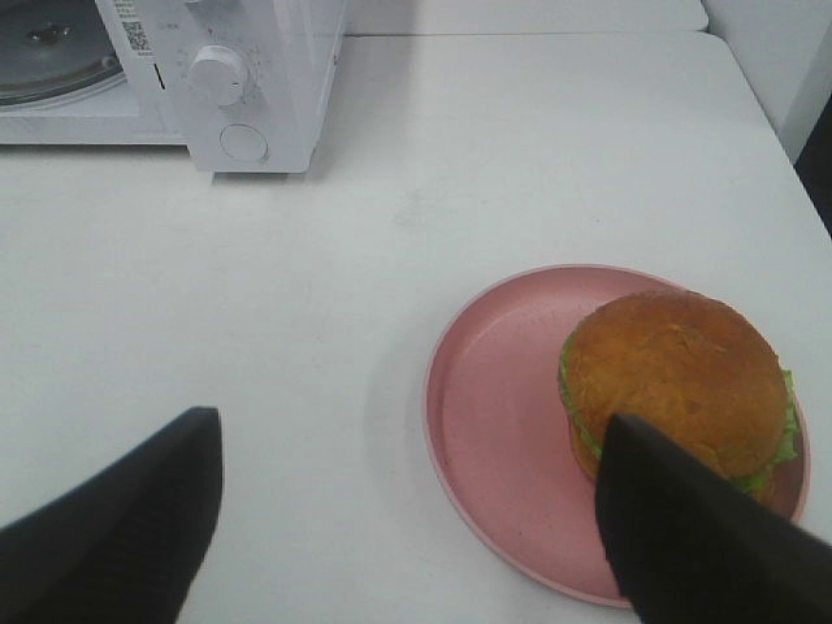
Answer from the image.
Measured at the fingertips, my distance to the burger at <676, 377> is 19.6 cm.
